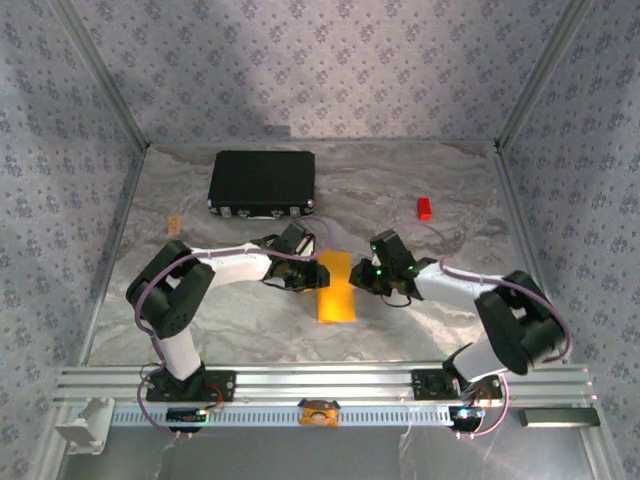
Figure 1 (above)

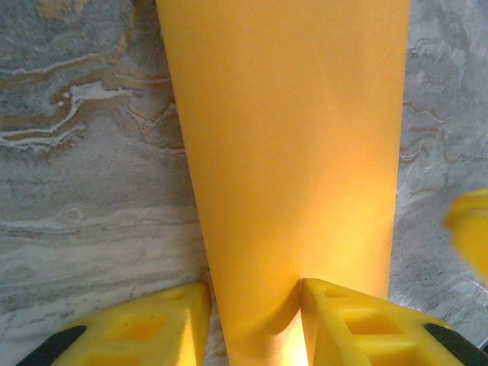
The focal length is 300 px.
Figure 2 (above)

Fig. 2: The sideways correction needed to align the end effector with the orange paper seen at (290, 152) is one centimetre right.
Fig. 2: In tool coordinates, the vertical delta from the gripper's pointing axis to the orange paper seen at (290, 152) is four centimetres up.
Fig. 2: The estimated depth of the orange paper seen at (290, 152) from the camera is nine centimetres.
